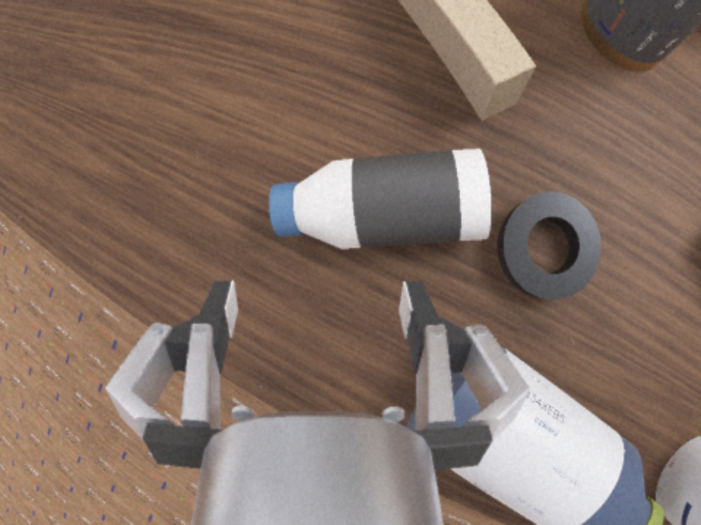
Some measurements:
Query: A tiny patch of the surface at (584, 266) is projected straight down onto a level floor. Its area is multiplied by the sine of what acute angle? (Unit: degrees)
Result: 89 deg.
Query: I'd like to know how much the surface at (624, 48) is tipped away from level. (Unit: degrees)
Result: 90 deg.
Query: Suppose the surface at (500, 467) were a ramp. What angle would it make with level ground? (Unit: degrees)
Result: 19 deg.
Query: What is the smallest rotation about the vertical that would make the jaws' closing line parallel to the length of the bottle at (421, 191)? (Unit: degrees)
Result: 4 deg.
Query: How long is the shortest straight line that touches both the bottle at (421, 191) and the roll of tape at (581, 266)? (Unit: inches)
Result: 0.4 inches.
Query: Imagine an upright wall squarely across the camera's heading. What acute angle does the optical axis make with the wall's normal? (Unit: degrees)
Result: 81 deg.
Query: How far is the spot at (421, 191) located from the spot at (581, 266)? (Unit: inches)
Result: 4.1 inches.
